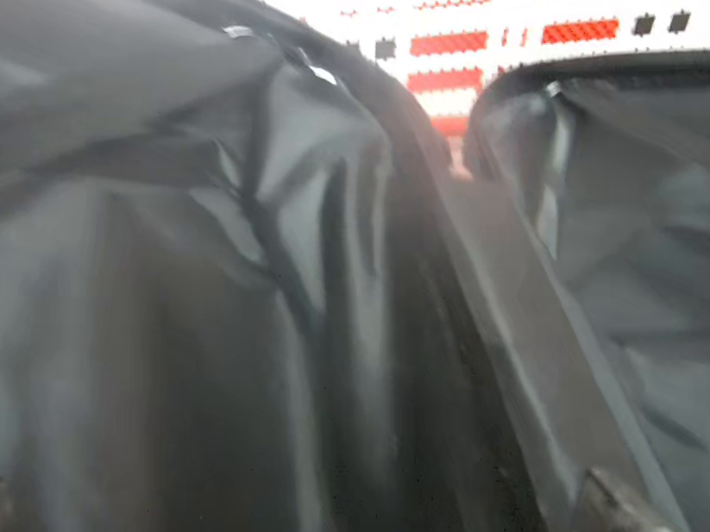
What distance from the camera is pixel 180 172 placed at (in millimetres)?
268

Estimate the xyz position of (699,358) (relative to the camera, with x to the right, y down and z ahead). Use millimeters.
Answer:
(160, 37, 307)

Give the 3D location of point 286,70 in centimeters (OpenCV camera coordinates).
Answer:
(-3.5, -9.3, 28.2)

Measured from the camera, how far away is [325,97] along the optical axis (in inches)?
11.16

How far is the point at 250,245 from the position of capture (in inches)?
10.59

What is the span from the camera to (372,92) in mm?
280

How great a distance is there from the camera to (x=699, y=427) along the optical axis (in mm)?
290

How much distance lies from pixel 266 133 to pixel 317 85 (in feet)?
0.116

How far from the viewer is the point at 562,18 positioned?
489 millimetres

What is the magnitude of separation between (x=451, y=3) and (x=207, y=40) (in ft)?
0.867

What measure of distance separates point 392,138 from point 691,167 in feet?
0.591

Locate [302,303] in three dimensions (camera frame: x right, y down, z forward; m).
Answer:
(-0.025, 0.014, 0.261)

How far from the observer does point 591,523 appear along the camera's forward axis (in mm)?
99

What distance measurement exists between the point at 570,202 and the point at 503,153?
0.155ft

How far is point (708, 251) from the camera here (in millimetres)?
337

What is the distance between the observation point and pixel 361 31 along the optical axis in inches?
18.50
